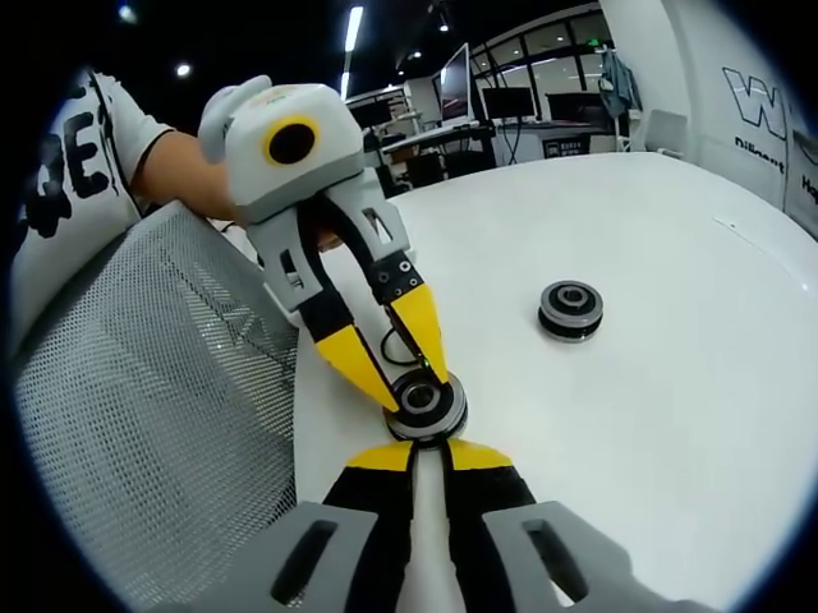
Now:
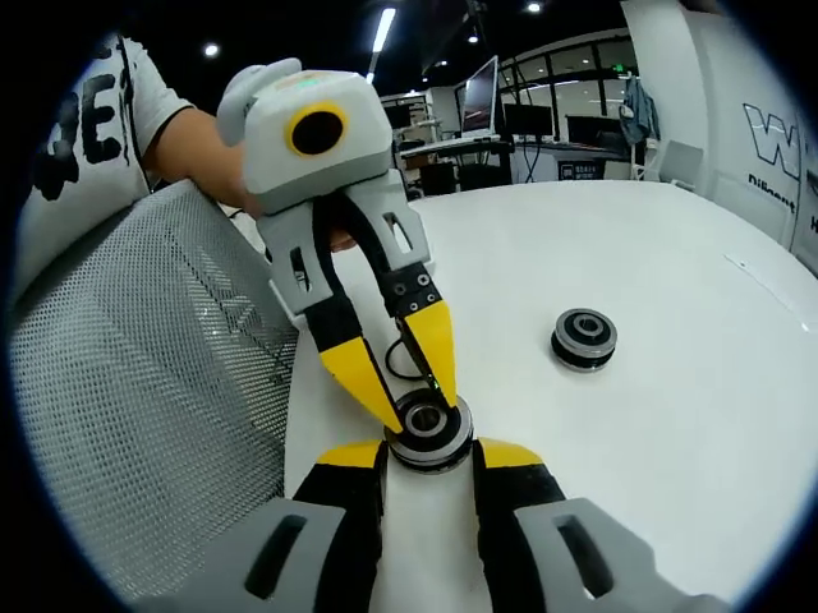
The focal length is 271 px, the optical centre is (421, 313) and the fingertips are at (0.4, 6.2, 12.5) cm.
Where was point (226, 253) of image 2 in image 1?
[222, 266]
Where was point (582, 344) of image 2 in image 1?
[567, 314]
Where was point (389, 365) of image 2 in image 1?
[384, 353]
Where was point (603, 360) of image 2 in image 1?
[591, 329]
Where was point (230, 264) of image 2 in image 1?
[227, 277]
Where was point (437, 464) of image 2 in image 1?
[433, 439]
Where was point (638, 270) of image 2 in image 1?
[623, 239]
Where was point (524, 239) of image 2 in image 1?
[508, 220]
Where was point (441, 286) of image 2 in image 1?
[423, 271]
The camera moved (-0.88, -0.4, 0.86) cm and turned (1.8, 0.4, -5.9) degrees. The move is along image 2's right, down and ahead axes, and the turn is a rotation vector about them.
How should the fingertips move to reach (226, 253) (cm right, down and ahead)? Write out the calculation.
In image 1: (222, 266)
Lens distortion: too large to triangulate
Depth by eye ≈ 19.2 cm
Right of the camera ≈ -17.3 cm
Down from the camera ≈ -5.4 cm
From the fingertips = (right, down, depth) − fingertips = (-17.3, -5.4, 19.2) − (0.4, 6.2, 12.5) = (-17.7, -11.6, 6.7) cm
Between the fingers? no
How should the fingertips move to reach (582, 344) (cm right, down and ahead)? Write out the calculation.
In image 1: (567, 314)
Lens distortion: too large to triangulate
Depth by eye ≈ 13.6 cm
Right of the camera ≈ 9.3 cm
Down from the camera ≈ 1.7 cm
From the fingertips = (right, down, depth) − fingertips = (9.3, 1.7, 13.6) − (0.4, 6.2, 12.5) = (8.9, -4.5, 1.1) cm
Between the fingers? no
